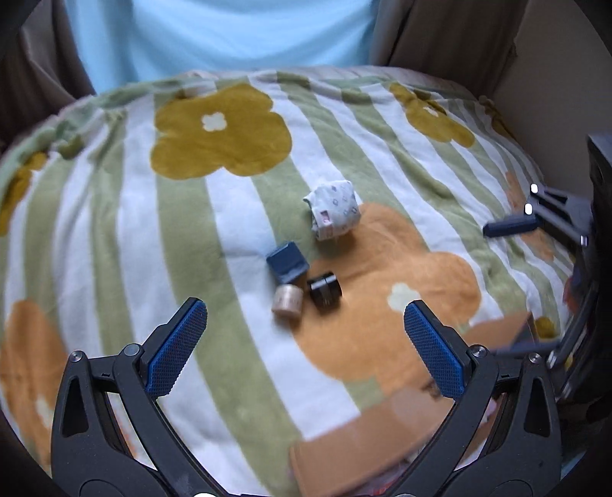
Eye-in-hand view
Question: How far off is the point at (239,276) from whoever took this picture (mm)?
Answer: Looks like 270 millimetres.

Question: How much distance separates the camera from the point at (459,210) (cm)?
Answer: About 38.2 centimetres from the camera.

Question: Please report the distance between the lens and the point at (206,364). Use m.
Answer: I'd say 0.215 metres.

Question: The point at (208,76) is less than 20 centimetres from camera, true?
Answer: Nope

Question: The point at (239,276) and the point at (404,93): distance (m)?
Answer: It's about 0.631 metres.

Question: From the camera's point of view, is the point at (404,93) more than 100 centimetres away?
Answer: Nope

